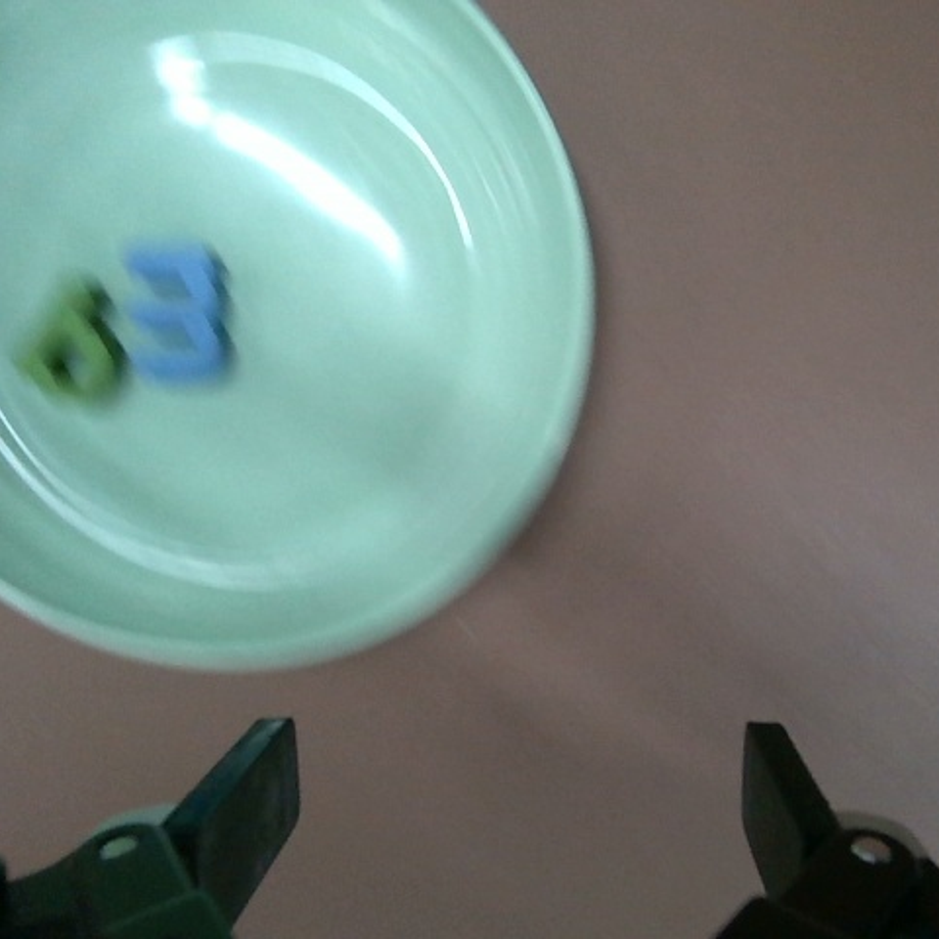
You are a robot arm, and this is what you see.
Query: Give the pixel coordinates of the green plate. It may not be in the frame, in which case answer null.
Result: (501, 470)
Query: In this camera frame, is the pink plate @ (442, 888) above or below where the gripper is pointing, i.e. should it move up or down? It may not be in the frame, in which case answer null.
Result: null
